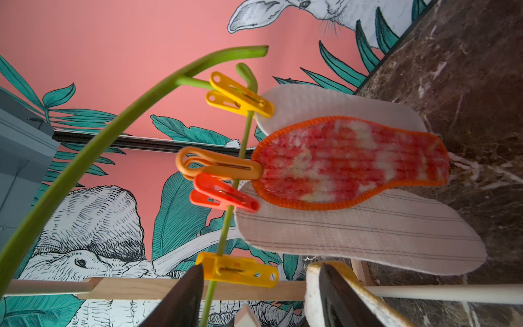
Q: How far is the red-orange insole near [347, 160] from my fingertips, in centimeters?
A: 11.5
